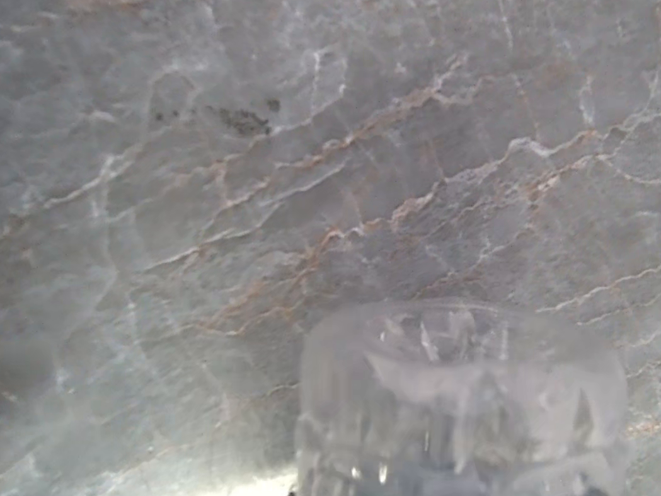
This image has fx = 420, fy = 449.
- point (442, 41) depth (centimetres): 10.9
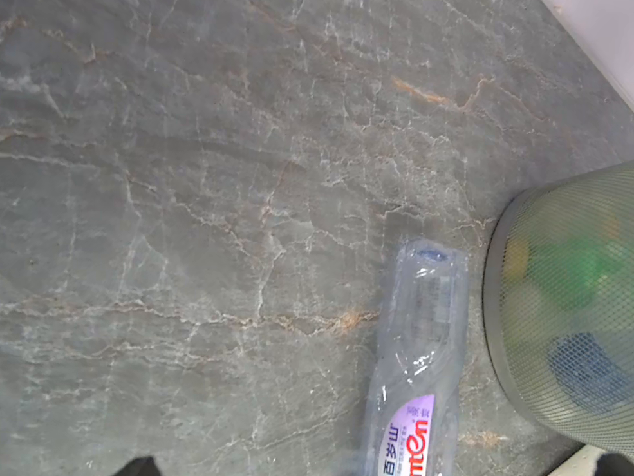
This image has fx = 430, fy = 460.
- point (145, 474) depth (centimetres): 9.6
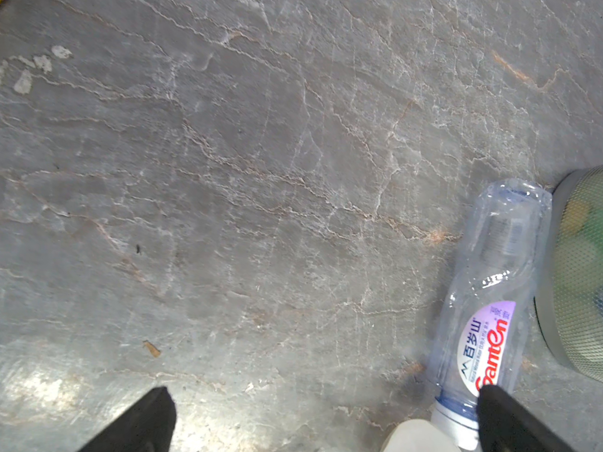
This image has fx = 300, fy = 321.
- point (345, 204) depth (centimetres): 21.2
